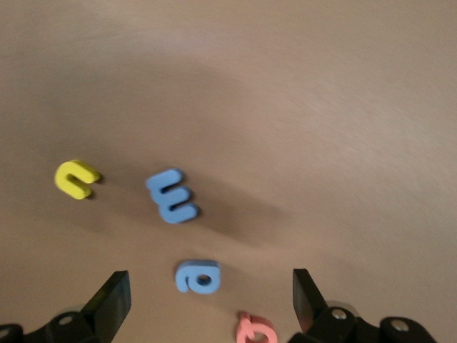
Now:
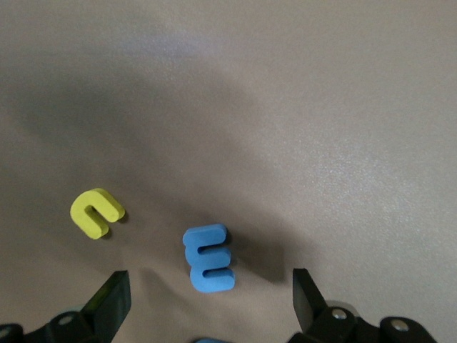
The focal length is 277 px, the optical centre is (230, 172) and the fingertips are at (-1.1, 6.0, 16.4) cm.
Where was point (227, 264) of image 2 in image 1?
[187, 198]
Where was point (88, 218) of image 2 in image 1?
[71, 184]
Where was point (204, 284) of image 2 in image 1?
[172, 216]
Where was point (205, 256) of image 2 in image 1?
[167, 195]
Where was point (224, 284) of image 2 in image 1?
[188, 214]
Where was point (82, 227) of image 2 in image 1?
[67, 191]
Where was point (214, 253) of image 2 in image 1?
[174, 191]
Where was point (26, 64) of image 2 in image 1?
out of view
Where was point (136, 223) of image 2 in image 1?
[111, 182]
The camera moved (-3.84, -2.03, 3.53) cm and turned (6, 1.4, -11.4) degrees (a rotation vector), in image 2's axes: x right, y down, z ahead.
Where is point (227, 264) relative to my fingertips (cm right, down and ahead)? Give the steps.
Same point in image 1: (187, 198)
Lens distortion: small
With the camera's turn undone = (187, 198) rotated by (-6, -1.4, 11.4) degrees = (172, 218)
Parallax in x = 172 − 227 = -55 px
Pixels from centre = 172 − 230 = -58 px
Depth = (focal length × move right − pixels from centre × move ahead) ÷ parallax = (277 × (-3.84) − (-58) × 3.53) ÷ (-55) = (-1063.68 − (-204.74)) ÷ (-55) = -858.94 ÷ (-55) = 15.6 cm
Right of the camera = (x − centre x) × depth ÷ focal length = (227 − 230) × 15.6 ÷ 277 = -0.2 cm
Down from the camera = (y − centre y) × depth ÷ focal length = (264 − 172) × 15.6 ÷ 277 = 5.2 cm
From the fingertips = (right, down, depth) − fingertips = (-0.2, 5.2, 15.6) − (-1.1, 6.0, 16.4) = (0.9, -0.8, -0.8) cm
Between the fingers? yes
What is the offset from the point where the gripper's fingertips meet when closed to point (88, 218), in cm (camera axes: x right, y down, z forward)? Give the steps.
Same point in image 1: (71, 184)
Lens distortion: small
With the camera's turn undone = (71, 184) rotated by (-6, -1.4, 11.4) degrees = (59, 180)
Parallax in y = 180 − 218 = -38 px
Pixels from centre = 180 − 172 = 8 px
Depth = (focal length × move down − pixels from centre × move ahead) ÷ parallax = (277 × (-2.03) − 8 × 3.53) ÷ (-38) = (-562.31 − 28.24) ÷ (-38) = -590.55 ÷ (-38) = 15.5 cm
Right of the camera = (x − centre x) × depth ÷ focal length = (88 − 230) × 15.5 ÷ 277 = -7.9 cm
Down from the camera = (y − centre y) × depth ÷ focal length = (218 − 172) × 15.5 ÷ 277 = 2.6 cm
From the fingertips = (right, down, depth) − fingertips = (-7.9, 2.6, 15.5) − (-1.1, 6.0, 16.4) = (-6.8, -3.4, -0.9) cm
Between the fingers? no
